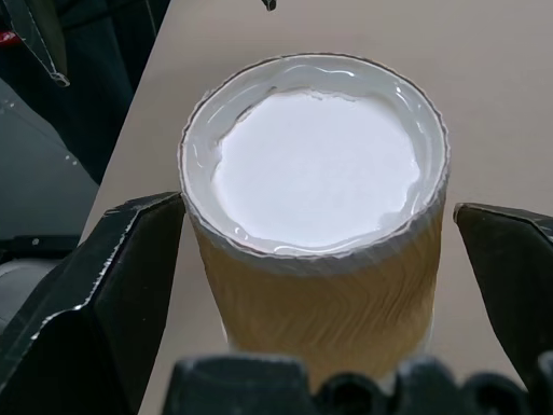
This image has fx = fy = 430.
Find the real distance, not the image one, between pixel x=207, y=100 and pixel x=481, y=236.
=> 0.069 metres
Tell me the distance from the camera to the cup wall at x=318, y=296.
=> 0.076 metres
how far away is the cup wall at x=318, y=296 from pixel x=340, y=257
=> 0.009 metres
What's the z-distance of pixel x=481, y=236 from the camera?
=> 0.086 metres
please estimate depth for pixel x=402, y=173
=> 0.083 metres
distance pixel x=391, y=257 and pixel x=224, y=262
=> 0.032 metres
